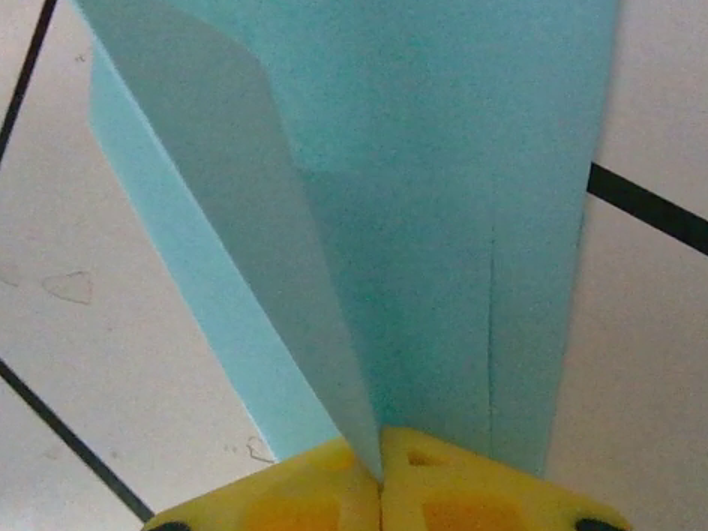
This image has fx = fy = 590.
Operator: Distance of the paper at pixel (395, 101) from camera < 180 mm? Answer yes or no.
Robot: yes
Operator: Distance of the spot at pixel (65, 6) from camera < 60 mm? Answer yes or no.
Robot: no
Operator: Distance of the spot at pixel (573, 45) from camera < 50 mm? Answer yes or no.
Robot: no
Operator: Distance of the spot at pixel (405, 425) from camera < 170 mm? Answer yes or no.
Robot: yes
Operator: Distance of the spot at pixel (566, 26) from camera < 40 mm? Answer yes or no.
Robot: no
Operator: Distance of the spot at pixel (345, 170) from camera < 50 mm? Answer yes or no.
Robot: no
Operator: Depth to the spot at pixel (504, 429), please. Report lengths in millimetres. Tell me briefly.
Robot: It's roughly 90 mm from the lens.
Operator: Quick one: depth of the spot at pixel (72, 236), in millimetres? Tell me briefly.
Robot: Approximately 129 mm.
